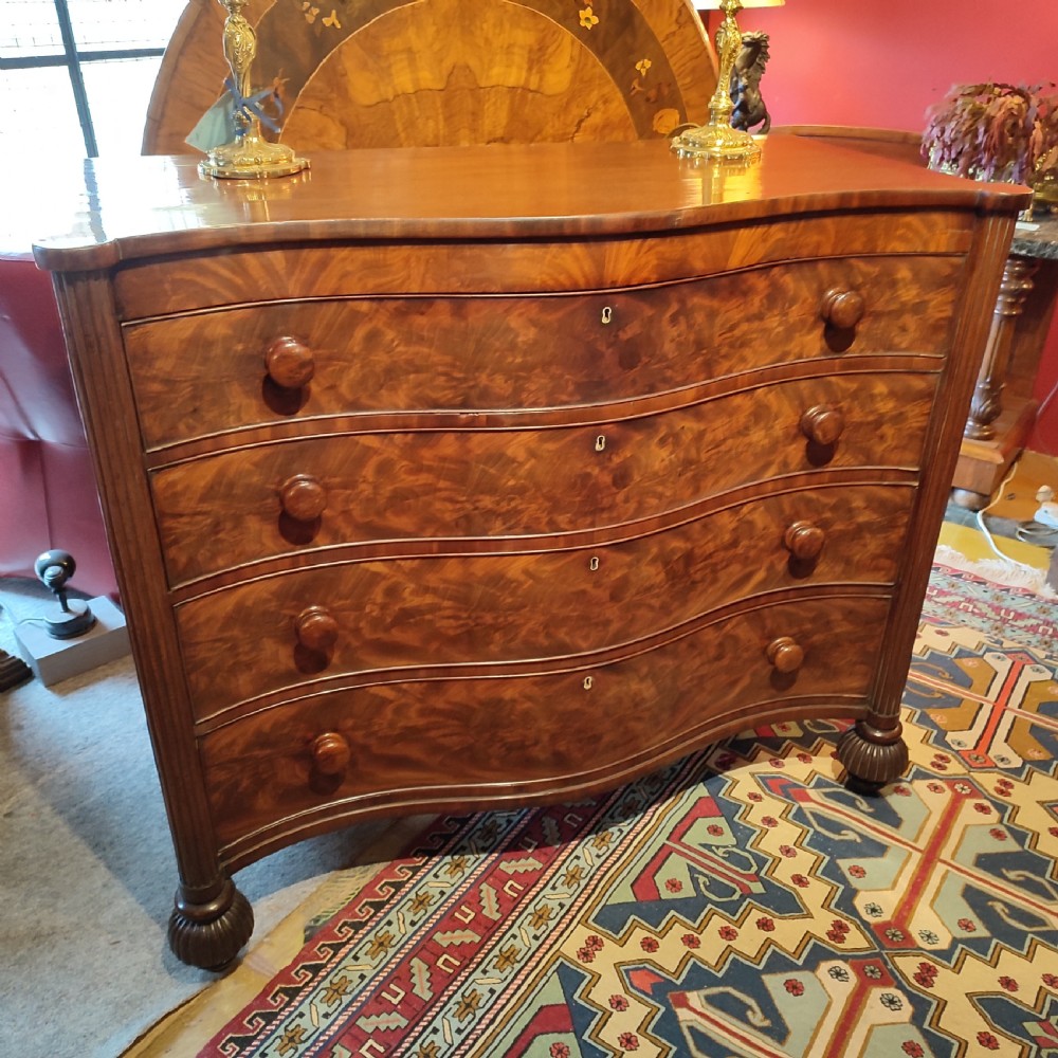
**Question:** Does the carved bun foot @ (211,928) measure wider than 0.3 m across? True or false?
**Answer:** False

**Question:** Check the length of the top drawer @ (525,345). In metres, please. No need to be exact.
**Answer:** Approximately 1.0 m

**Question:** Compute the norm of the vector from the bottom drawer @ (533,722) to the top drawer @ (525,345). In metres, please. No need to be exact.
**Answer:** Approximately 0.5 m

